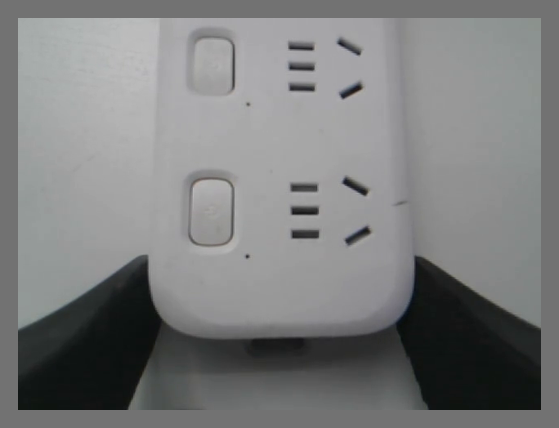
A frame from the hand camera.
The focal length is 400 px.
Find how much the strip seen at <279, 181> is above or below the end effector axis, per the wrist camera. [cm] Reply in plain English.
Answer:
In end-effector coordinates, the vertical delta from the gripper's pointing axis to the strip seen at <279, 181> is 4.0 centimetres up.
